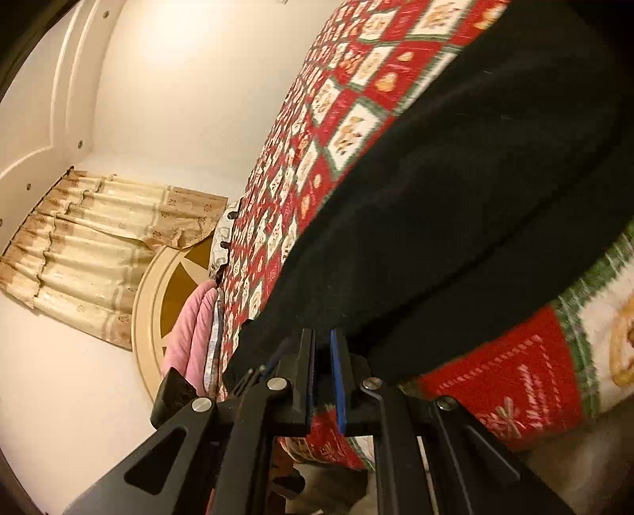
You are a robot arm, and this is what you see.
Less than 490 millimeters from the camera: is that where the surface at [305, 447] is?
Yes
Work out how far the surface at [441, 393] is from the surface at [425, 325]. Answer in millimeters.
Approximately 46 millimeters.
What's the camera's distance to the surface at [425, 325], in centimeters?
Maybe 13.6 centimeters.
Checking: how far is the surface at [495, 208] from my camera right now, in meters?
Somewhere near 0.093 meters.
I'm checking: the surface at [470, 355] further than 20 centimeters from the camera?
No
